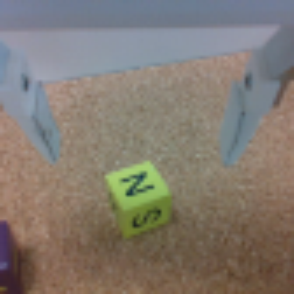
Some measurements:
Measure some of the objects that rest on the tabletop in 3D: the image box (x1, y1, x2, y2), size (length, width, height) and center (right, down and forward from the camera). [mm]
- yellow letter cube: [105, 161, 172, 238], [37, 34, 35], [-7, 39, 263] mm

